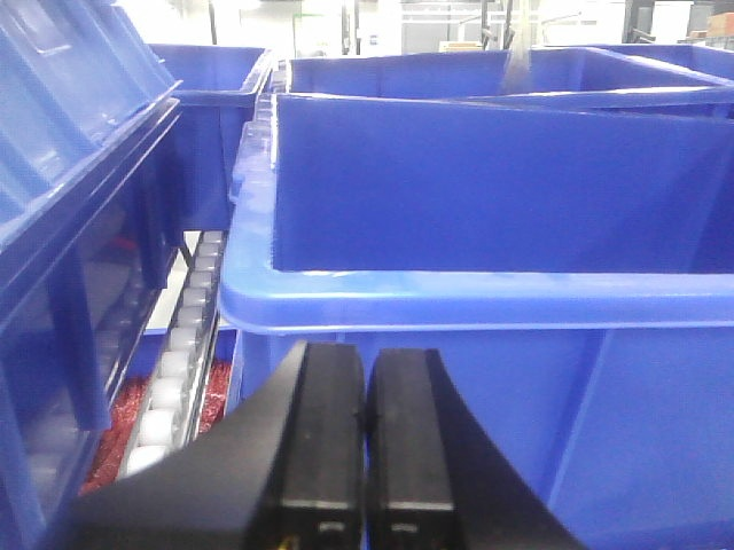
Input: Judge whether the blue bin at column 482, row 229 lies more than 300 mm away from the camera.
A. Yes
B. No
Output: A
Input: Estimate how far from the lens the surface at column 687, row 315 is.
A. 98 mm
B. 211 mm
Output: B
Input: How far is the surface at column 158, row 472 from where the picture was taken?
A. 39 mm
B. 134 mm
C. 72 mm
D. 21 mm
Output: C
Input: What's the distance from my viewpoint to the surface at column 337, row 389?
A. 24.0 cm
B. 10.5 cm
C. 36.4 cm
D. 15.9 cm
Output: B
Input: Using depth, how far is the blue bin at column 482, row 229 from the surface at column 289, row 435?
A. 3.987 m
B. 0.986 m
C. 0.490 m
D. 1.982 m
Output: C
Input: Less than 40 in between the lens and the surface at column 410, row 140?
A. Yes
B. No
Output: A
